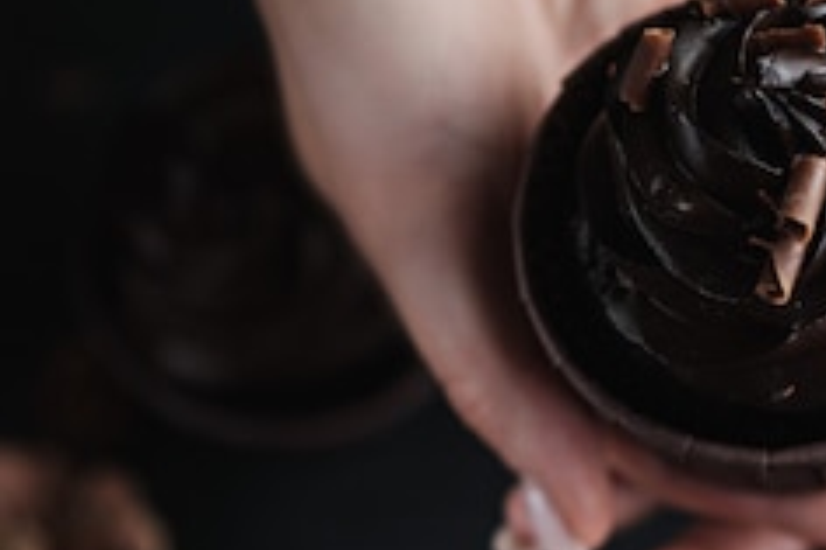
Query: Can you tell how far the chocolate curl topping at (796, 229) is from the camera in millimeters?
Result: Approx. 509 mm
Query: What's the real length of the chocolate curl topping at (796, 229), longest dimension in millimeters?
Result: Approx. 19 mm
